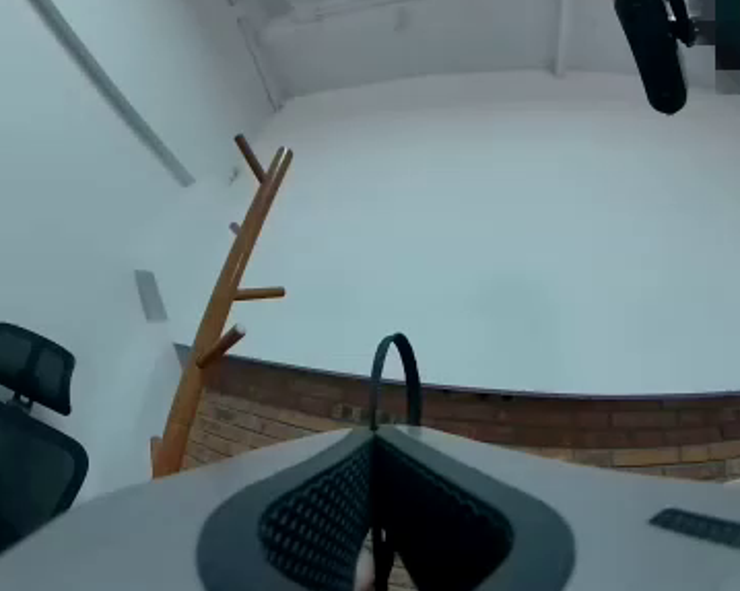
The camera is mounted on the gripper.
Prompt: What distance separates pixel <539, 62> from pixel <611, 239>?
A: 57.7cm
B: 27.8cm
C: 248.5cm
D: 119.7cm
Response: D: 119.7cm

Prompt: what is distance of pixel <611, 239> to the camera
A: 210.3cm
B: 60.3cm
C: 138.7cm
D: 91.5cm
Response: D: 91.5cm

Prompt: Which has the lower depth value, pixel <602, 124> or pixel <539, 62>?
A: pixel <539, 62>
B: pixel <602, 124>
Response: B: pixel <602, 124>

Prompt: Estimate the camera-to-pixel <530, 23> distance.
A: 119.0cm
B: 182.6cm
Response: A: 119.0cm

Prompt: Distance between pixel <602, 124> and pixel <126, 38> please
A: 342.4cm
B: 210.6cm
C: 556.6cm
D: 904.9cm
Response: B: 210.6cm

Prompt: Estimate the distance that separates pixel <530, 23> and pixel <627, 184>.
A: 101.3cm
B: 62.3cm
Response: A: 101.3cm

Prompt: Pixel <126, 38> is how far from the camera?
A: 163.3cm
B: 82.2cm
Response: B: 82.2cm

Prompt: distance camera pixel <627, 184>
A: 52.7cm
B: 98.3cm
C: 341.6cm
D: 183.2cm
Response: B: 98.3cm

